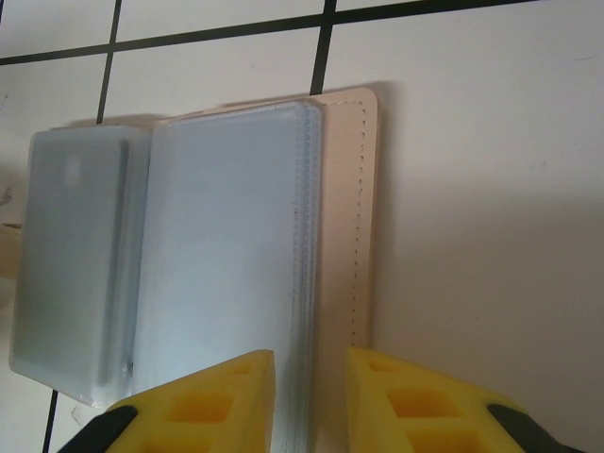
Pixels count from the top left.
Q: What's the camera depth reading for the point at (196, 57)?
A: around 132 mm
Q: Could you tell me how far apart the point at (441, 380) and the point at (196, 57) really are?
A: around 126 mm
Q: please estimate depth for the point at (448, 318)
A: around 88 mm
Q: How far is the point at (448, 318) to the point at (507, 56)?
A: around 63 mm
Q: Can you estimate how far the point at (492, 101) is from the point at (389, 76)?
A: around 27 mm
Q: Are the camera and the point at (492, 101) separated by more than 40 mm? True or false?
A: true
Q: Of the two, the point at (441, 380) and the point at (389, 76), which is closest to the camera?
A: the point at (441, 380)
